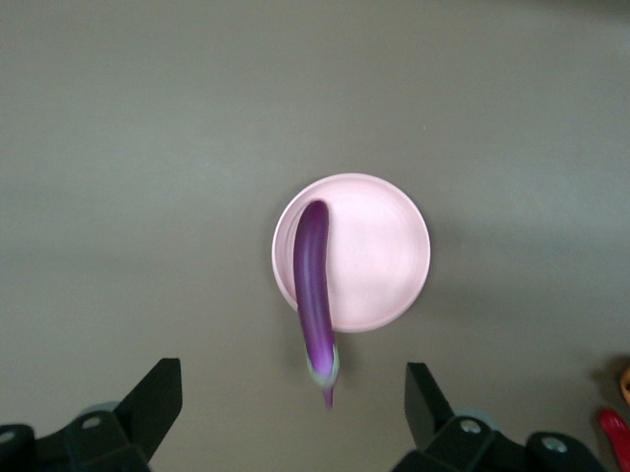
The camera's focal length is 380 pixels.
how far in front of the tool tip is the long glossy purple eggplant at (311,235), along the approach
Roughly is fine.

30 cm

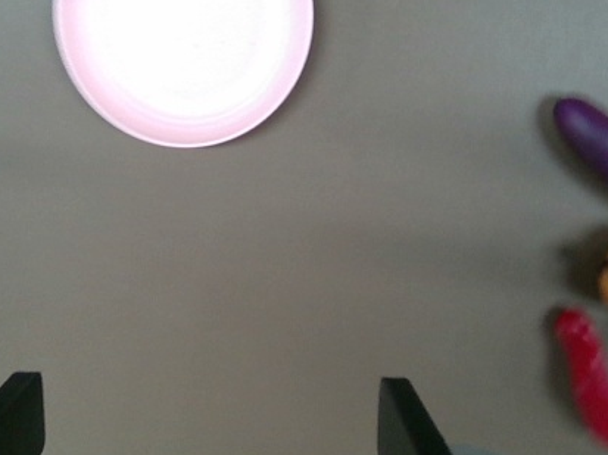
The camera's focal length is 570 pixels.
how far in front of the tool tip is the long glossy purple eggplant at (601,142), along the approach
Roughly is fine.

27 cm

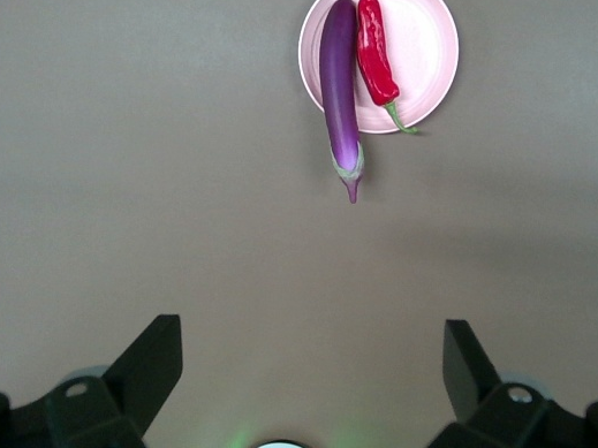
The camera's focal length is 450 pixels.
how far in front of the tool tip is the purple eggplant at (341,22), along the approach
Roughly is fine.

38 cm

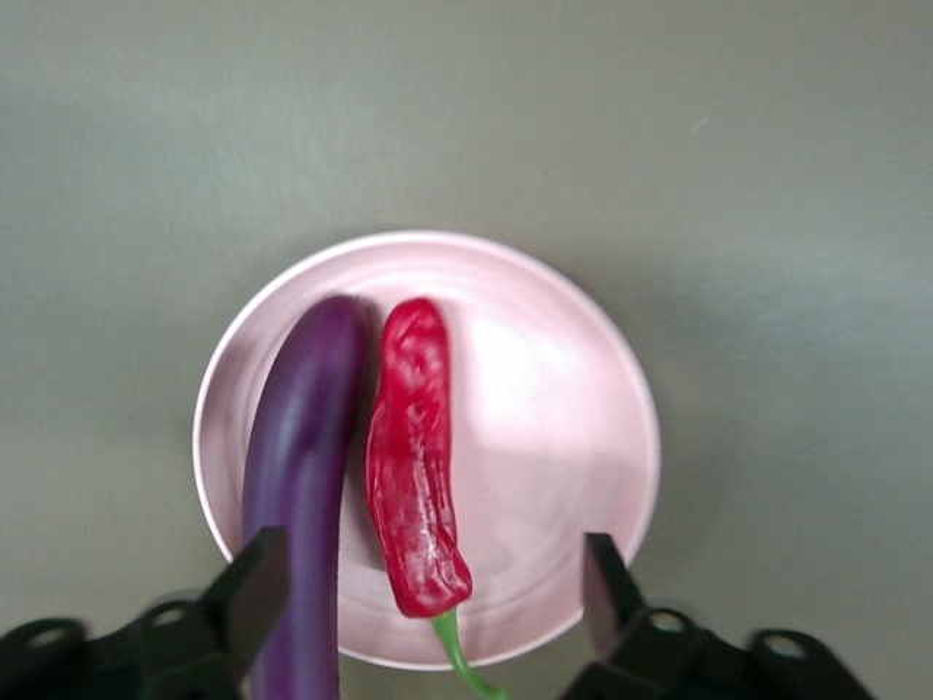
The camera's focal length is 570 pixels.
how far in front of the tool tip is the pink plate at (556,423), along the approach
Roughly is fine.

10 cm

